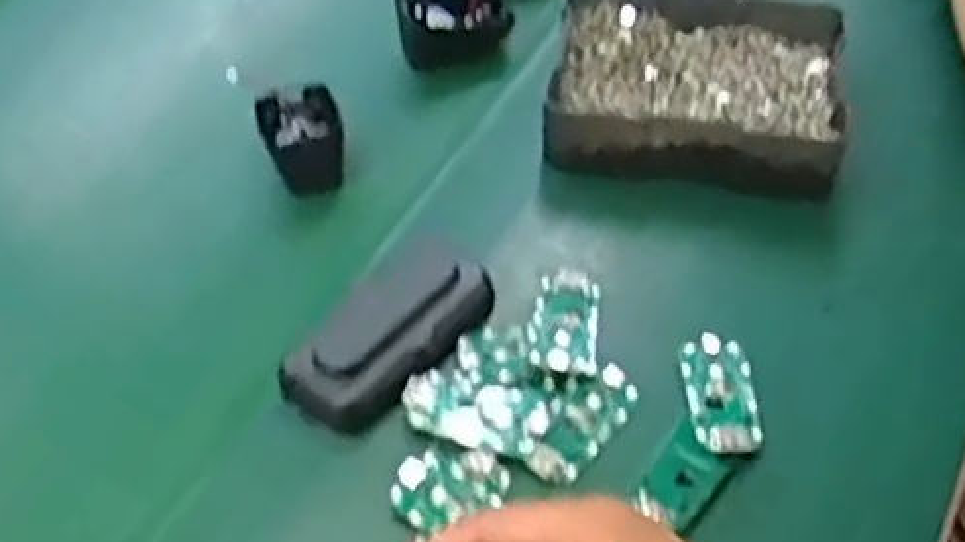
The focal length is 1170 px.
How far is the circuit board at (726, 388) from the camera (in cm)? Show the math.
Opposite edges: (708, 331), (730, 458)
True size ≈ 6.0 cm
Size in the image = √((730 − 708)² + (458 − 331)²) = 129 px
Depth = focal length × true size / size in the image = 1170 × 6.0 / 129 = 54.4 cm
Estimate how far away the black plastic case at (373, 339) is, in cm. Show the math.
Opposite edges: (305, 417), (473, 262)
True size ≈ 10.6 cm
Size in the image = √((473 − 305)² + (417 − 262)²) = 229 px
Depth = focal length × true size / size in the image = 1170 × 10.6 / 229 = 54.2 cm
